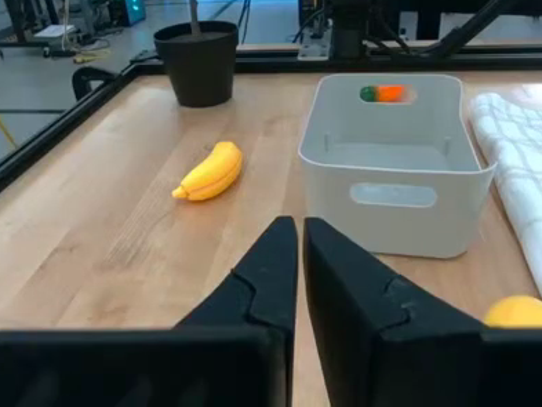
Query: Looking from the camera, where would a wedge on the lemon stop it from drifting sideways into the banana, left or right? Return JSON.
Result: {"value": "left"}
Query: To move the white tub at pixel [393, 159] away from the middle of the image, do I slide it right or left? Return JSON.
Result: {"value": "right"}
Query: Suppose a half-photo thumbnail must include the lemon. Which half, left or right, should it show? Return JSON.
Result: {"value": "right"}
Query: If the lemon and the banana were towed in a line straight toward the camera, would the banana be in front? Return JSON.
Result: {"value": "no"}
Query: If the lemon and the banana were slid sideways until both sat on one line of sight from the camera, which would block the view of the other, the lemon or the banana? Return JSON.
Result: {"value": "the lemon"}
Query: Compared with the left side of the image, does the right side show more or less of the white tub at pixel [393, 159]? Return JSON.
Result: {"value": "more"}
